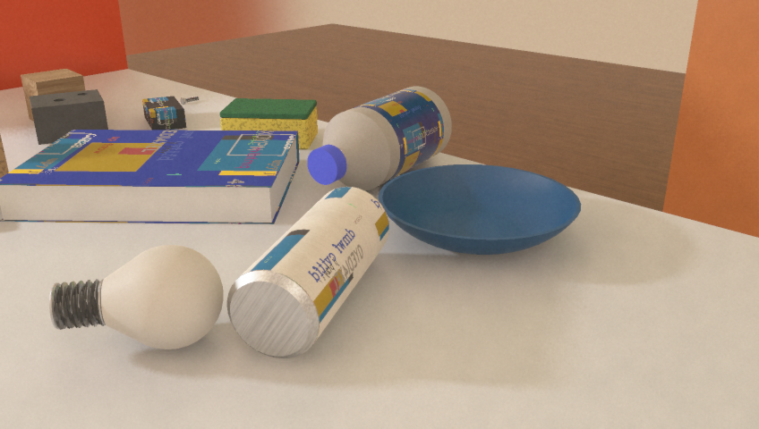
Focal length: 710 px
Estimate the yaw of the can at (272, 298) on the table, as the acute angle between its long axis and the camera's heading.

about 18 degrees

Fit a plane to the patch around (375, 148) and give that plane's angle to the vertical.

about 16 degrees

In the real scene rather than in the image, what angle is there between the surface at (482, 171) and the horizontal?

about 55 degrees

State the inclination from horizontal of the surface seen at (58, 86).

about 90 degrees

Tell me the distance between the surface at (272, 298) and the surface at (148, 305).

about 0.06 metres

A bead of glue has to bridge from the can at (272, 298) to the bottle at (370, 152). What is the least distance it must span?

about 0.07 metres

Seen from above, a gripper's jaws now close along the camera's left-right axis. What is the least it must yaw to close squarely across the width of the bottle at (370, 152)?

about 34 degrees

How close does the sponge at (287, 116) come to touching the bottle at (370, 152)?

about 0.07 metres

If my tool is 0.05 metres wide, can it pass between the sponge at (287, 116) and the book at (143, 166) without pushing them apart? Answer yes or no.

no

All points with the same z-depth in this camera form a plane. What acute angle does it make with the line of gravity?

about 23 degrees

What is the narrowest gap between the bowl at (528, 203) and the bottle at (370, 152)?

about 0.02 metres

